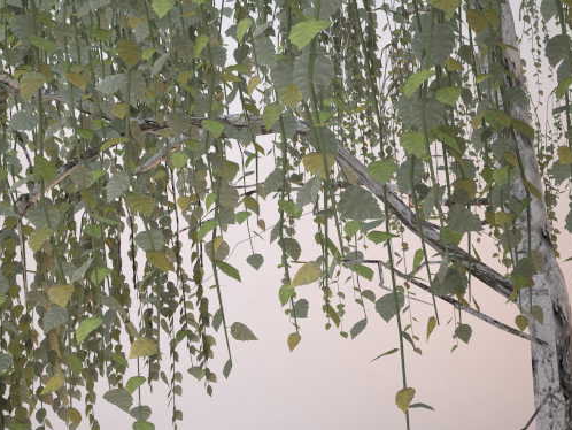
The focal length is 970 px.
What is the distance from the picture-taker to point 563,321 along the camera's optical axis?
62.4 inches

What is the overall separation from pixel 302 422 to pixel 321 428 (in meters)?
0.08

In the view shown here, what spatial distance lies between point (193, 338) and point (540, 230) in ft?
2.42

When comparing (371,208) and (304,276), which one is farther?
(304,276)

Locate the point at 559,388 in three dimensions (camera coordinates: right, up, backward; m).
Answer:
(0.46, -0.29, -1.56)

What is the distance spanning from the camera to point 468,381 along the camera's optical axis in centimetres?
394

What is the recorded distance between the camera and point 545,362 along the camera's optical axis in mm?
1580

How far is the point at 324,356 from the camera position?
13.5ft

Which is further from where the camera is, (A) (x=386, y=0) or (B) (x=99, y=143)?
(A) (x=386, y=0)

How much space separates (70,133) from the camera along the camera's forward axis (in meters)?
4.53

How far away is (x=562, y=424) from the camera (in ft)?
5.11

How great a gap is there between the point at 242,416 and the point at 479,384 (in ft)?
3.33

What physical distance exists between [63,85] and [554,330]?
146cm

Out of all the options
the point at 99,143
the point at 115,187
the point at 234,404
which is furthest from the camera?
the point at 234,404

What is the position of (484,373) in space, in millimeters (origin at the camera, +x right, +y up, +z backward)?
(817, -653, -3929)

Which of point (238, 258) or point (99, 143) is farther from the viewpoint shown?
point (238, 258)

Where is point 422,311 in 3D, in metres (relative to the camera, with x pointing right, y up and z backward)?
(0.56, -0.40, -4.03)

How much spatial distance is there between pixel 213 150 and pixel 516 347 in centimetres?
156

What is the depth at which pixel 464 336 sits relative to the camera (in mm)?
838

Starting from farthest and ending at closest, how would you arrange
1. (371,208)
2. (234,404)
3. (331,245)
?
(234,404), (331,245), (371,208)

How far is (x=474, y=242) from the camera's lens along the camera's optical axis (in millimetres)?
4010

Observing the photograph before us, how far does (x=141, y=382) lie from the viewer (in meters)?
1.37

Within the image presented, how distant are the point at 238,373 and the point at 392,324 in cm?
69
